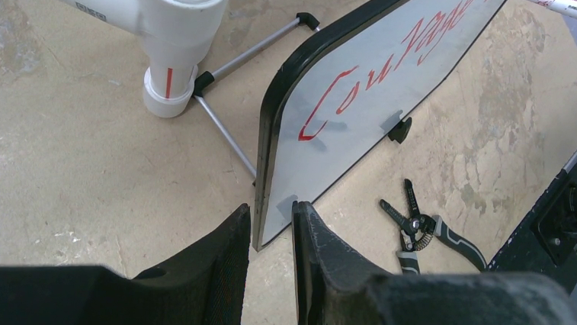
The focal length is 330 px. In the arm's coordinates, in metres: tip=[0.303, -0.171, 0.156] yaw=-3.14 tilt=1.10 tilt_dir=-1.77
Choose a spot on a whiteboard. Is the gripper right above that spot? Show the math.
Whiteboard: at (366, 69)
Where the gripper would land: (267, 208)
Offset right in the picture ≈ 0.024 m
Offset up in the picture ≈ 0.054 m
Picture right, in the arm's axes = (cos(yaw), sin(yaw)) = (cos(-3.14), sin(-3.14)) = (-1.000, -0.002)
Picture up, in the arm's axes = (-sin(yaw), cos(yaw)) = (0.002, -1.000)
Move = offset right · picture right + offset up · picture up = 0.024 · (-1.000, -0.002) + 0.054 · (0.002, -1.000) = (-0.024, -0.054) m
Goal = tip + move = (0.303, -0.171) + (-0.024, -0.054) = (0.279, -0.225) m
Length of the move = √((-0.024)² + (-0.054)²) = 0.059 m
Lined up (within 0.02 m)? 0.059 ≥ 0.02, so no
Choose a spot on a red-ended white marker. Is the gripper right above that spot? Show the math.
Red-ended white marker: at (559, 3)
Where the gripper would land: (267, 208)
Offset right in the picture ≈ 0.185 m
Offset up in the picture ≈ 0.137 m
Picture right, in the arm's axes = (cos(yaw), sin(yaw)) = (cos(-3.14), sin(-3.14)) = (-1.000, -0.002)
Picture up, in the arm's axes = (-sin(yaw), cos(yaw)) = (0.002, -1.000)
Move = offset right · picture right + offset up · picture up = 0.185 · (-1.000, -0.002) + 0.137 · (0.002, -1.000) = (-0.185, -0.137) m
Goal = tip + move = (0.303, -0.171) + (-0.185, -0.137) = (0.118, -0.308) m
Length of the move = √((-0.185)² + (-0.137)²) = 0.230 m
Lined up (within 0.02 m)? 0.230 ≥ 0.02, so no
